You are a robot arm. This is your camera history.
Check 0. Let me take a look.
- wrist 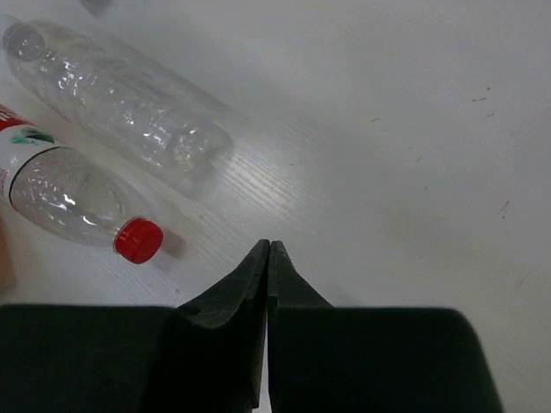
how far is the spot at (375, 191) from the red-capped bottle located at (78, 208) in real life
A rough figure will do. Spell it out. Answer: Twenty-two centimetres.
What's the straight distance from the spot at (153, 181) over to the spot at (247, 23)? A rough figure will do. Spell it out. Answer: Sixteen centimetres.
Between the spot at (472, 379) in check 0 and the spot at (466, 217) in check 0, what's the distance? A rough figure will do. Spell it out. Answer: Twenty-five centimetres.
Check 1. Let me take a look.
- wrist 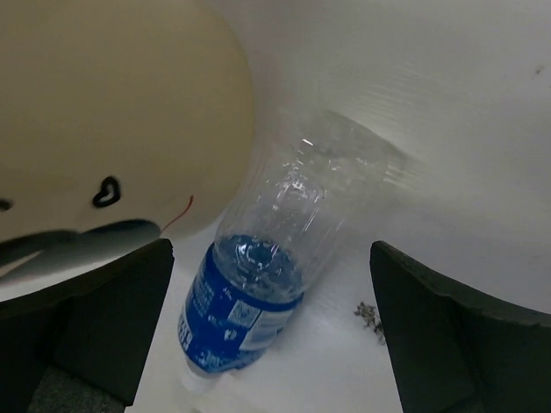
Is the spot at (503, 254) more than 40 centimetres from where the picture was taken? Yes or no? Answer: No.
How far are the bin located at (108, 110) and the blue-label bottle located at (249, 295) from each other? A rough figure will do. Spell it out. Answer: Eleven centimetres.
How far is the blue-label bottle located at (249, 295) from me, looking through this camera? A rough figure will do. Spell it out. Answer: Nineteen centimetres.
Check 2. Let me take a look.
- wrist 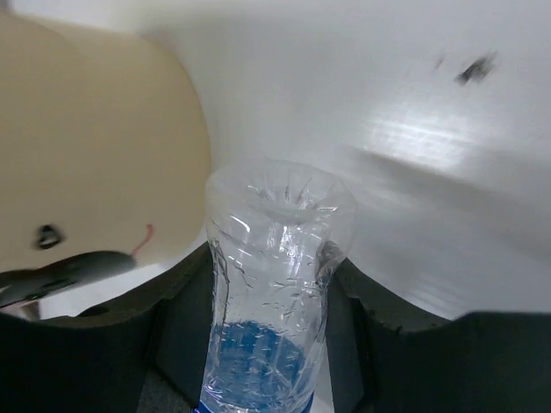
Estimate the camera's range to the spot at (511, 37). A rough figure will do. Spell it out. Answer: Thirteen centimetres.
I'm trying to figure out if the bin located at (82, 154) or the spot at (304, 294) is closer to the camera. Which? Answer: The spot at (304, 294).
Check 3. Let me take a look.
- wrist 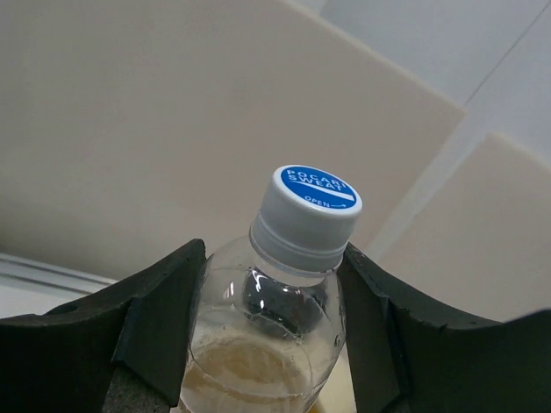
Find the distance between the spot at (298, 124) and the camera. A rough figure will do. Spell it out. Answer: Fifty-five centimetres.
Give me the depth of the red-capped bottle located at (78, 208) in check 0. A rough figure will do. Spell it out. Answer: Twenty-six centimetres.
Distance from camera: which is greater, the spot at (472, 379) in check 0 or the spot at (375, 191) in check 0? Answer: The spot at (375, 191) in check 0.
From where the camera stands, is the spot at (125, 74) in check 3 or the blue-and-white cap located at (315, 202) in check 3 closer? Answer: The blue-and-white cap located at (315, 202) in check 3.
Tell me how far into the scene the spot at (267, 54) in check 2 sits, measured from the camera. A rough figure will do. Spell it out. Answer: Twenty centimetres.
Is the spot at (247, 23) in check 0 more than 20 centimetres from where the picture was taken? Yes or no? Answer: Yes.
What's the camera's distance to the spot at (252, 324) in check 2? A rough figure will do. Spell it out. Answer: Fourteen centimetres.
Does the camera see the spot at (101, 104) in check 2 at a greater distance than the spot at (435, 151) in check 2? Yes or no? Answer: Yes.
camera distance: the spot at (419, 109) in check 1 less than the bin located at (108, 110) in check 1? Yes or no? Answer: No.
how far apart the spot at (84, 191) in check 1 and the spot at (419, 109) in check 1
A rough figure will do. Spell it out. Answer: Seventeen centimetres.
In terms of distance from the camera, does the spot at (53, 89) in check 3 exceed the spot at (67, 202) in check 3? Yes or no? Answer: No.
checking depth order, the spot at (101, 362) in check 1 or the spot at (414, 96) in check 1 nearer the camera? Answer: The spot at (101, 362) in check 1.
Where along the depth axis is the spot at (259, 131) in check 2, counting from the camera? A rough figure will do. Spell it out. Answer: Twenty-one centimetres.
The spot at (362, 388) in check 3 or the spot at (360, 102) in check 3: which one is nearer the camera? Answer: The spot at (362, 388) in check 3.
